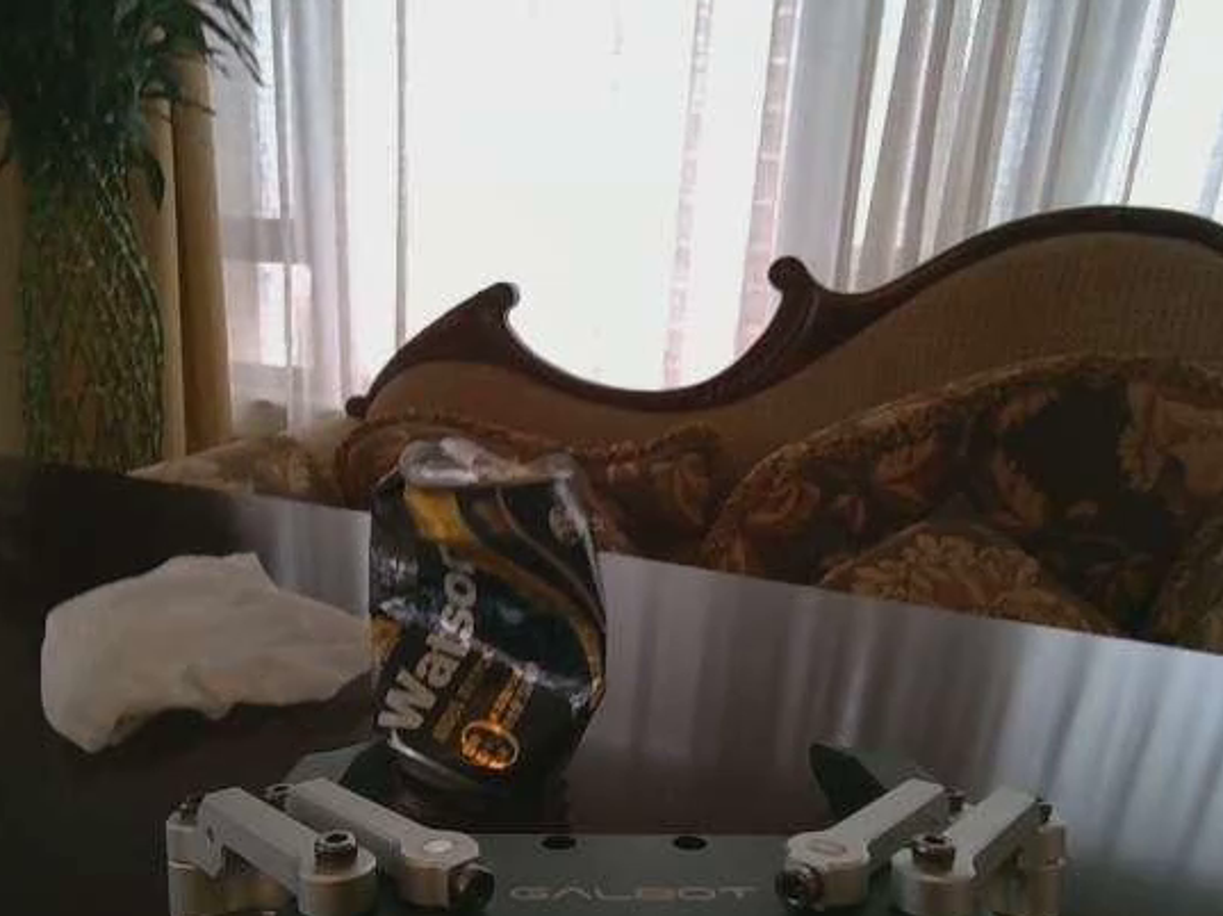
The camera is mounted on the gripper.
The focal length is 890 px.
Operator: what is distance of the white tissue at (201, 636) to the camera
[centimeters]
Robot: 30.7
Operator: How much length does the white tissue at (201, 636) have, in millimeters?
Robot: 102
